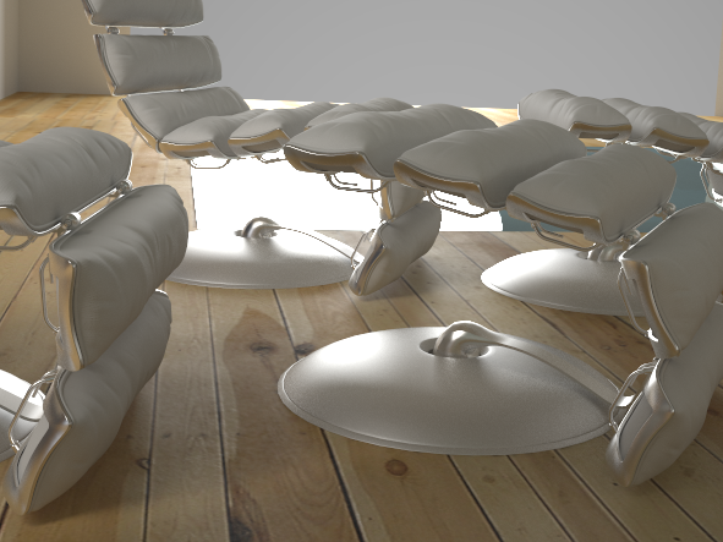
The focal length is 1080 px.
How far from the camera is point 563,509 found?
132cm

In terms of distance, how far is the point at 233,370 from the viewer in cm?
180

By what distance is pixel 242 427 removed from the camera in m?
1.55

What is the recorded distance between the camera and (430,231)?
100 inches

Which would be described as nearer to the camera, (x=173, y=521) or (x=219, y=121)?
(x=173, y=521)

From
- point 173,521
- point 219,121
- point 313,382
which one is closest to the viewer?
point 173,521

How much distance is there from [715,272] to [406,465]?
0.48m

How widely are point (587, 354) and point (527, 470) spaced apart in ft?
1.83

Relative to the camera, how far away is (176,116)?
237 cm

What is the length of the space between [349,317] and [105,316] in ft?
3.13

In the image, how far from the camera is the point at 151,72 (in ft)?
7.84

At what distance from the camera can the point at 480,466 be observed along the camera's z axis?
1.44 meters

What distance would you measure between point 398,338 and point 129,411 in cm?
44

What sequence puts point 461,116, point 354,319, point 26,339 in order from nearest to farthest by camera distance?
point 461,116 → point 26,339 → point 354,319

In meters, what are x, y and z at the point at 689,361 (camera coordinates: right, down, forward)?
(0.45, 0.12, 1.47)

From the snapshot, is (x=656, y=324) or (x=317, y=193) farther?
(x=317, y=193)

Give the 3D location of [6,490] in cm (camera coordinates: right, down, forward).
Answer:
(-39, 24, 127)

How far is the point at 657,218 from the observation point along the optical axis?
3.43m

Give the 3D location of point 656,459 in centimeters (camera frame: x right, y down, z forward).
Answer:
(36, 23, 134)

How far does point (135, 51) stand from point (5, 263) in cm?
56

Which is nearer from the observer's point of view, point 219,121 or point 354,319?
point 354,319

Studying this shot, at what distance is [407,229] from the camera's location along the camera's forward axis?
2406mm

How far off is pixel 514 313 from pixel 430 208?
530 millimetres
